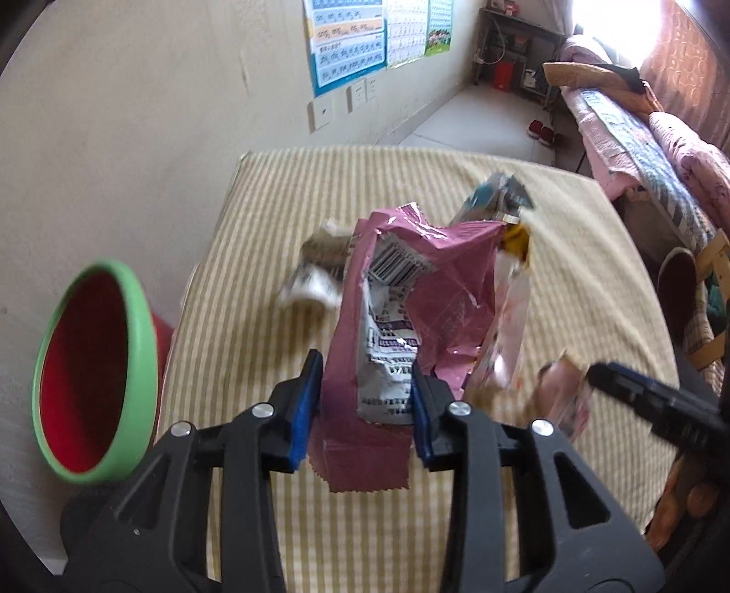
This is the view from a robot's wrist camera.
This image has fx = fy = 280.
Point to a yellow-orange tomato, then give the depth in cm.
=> I can't spot any yellow-orange tomato.
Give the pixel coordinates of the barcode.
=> 397,262
